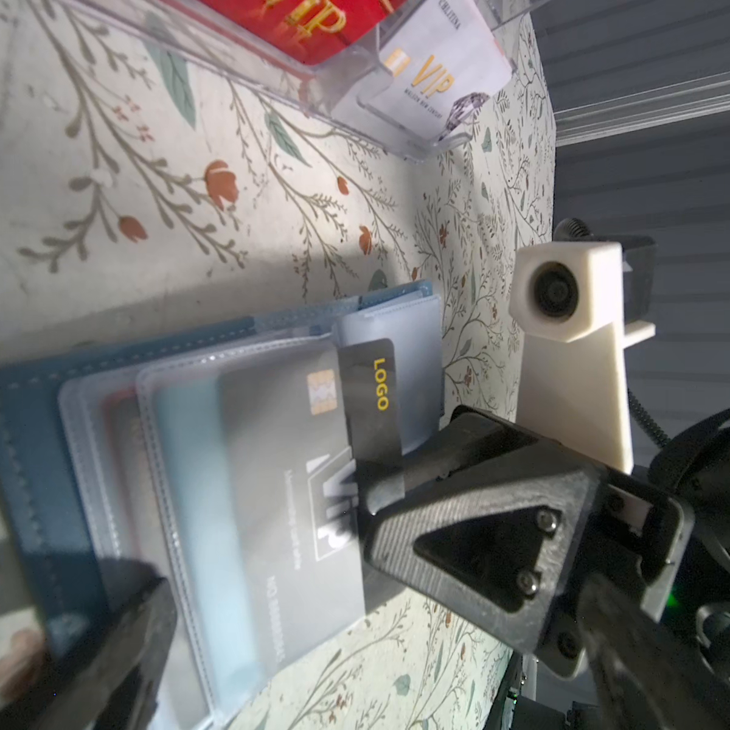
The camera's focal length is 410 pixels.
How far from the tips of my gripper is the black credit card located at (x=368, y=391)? ~5 cm
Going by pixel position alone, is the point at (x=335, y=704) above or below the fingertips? Below
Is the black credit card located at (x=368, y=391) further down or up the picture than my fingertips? Up
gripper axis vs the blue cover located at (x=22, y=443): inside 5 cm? No
